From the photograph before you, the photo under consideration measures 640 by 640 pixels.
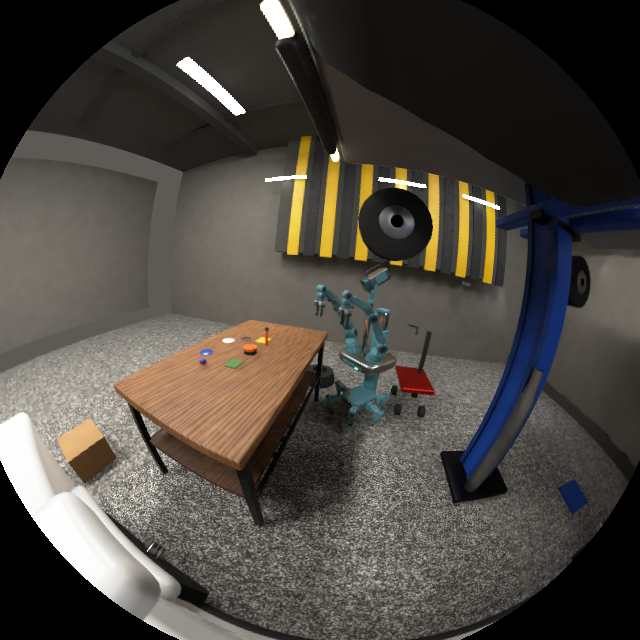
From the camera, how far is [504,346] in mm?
3628

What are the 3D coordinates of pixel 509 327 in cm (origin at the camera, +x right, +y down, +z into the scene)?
(443.3, 17.5, 351.6)

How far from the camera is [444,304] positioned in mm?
3821

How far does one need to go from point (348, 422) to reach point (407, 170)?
434.9 centimetres

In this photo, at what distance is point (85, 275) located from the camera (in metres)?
3.140

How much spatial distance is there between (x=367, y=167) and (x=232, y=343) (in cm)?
388.1

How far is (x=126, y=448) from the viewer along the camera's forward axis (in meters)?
1.043

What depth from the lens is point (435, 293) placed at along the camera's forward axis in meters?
3.821

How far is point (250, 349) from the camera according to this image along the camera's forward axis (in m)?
1.456

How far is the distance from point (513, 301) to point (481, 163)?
4.295m

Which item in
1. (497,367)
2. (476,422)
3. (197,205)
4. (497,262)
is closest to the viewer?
(476,422)

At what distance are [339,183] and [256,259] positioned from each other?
2.434 m

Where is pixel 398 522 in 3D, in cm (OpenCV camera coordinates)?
(53.9, 139.1, 89.3)

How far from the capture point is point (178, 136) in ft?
8.468

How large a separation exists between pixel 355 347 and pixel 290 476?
1.314 meters

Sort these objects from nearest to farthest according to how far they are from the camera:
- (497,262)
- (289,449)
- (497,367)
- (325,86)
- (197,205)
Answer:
(325,86)
(289,449)
(497,262)
(497,367)
(197,205)

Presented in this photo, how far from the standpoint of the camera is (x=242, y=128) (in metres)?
2.849

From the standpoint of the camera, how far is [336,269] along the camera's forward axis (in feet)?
13.663

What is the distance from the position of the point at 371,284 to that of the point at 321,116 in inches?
52.84

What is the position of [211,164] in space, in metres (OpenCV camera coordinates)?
(-3.009, -4.313, 4.169)

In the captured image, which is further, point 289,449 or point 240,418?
point 289,449

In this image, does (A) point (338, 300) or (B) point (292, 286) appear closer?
(A) point (338, 300)

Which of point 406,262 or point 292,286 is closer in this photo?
point 406,262
